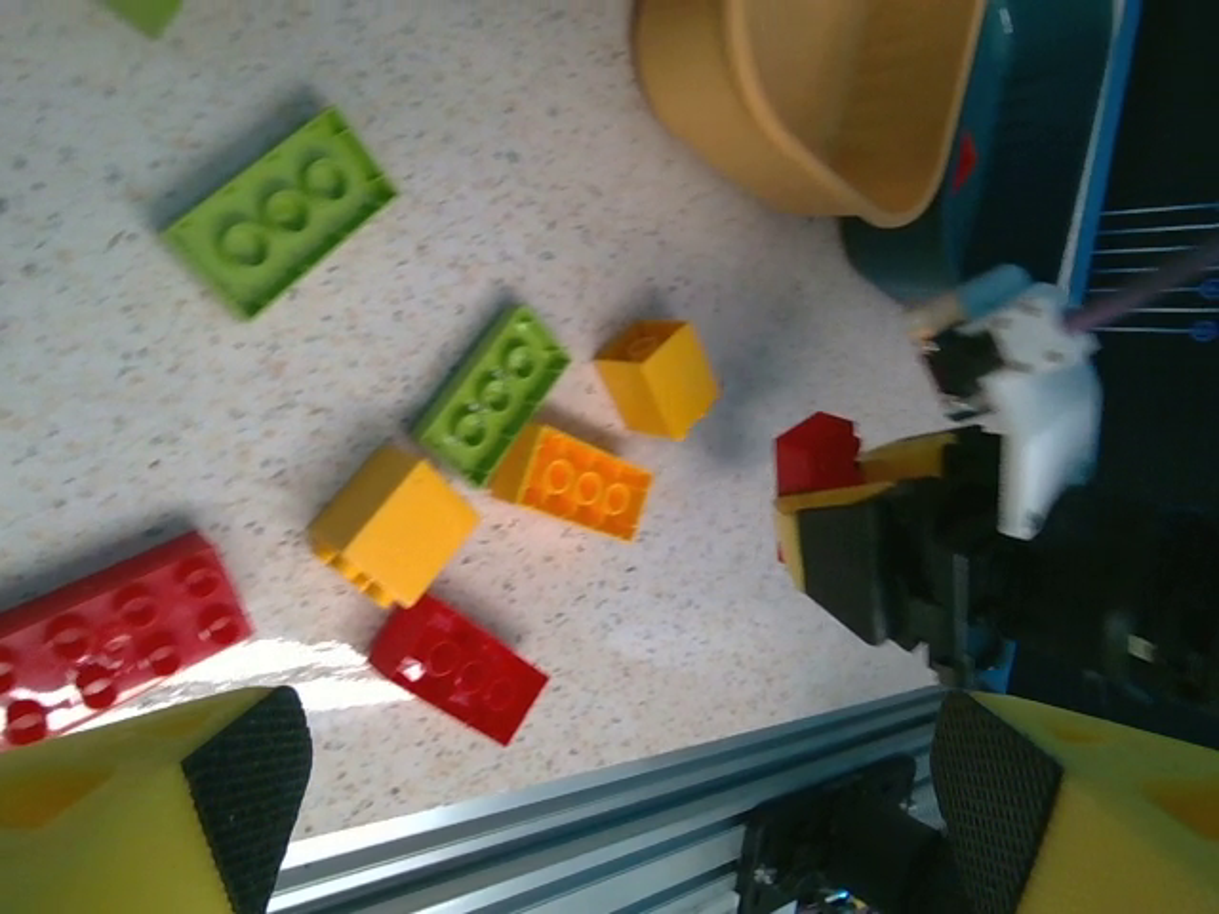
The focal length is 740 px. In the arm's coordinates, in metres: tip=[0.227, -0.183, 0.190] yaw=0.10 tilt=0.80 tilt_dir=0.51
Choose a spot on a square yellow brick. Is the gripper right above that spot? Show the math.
Square yellow brick: pixel (395, 524)
Spot straight below the gripper: (218, 491)
Gap right in the picture ≈ 0.042 m
Gap up in the picture ≈ -0.011 m
Picture right, in the arm's axes = (cos(yaw), sin(yaw)) = (cos(0.10), sin(0.10)) = (0.995, 0.100)
Picture up, in the arm's axes = (-sin(yaw), cos(yaw)) = (-0.100, 0.995)
Move = gap right × picture right + gap up × picture up = 0.042 × (0.995, 0.100) + (-0.011) × (-0.100, 0.995) = (0.043, -0.007) m
New position = tip + move = (0.227, -0.183) + (0.043, -0.007) = (0.270, -0.190) m
Distance to move = √(0.043² + (-0.007)²) = 0.044 m
Lined up (within 0.02 m)? 0.044 ≥ 0.02, so no
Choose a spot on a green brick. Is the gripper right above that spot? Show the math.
Green brick: pixel (263, 229)
Spot straight below the gripper: (218, 491)
Gap right in the picture ≈ 0.016 m
Gap up in the picture ≈ 0.077 m
Picture right, in the arm's axes = (cos(yaw), sin(yaw)) = (cos(0.10), sin(0.10)) = (0.995, 0.100)
Picture up, in the arm's axes = (-sin(yaw), cos(yaw)) = (-0.100, 0.995)
Move = gap right × picture right + gap up × picture up = 0.016 × (0.995, 0.100) + 0.077 × (-0.100, 0.995) = (0.008, 0.078) m
New position = tip + move = (0.227, -0.183) + (0.008, 0.078) = (0.235, -0.105) m
Distance to move = √(0.008² + 0.078²) = 0.078 m
Lined up (within 0.02 m)? 0.078 ≥ 0.02, so no
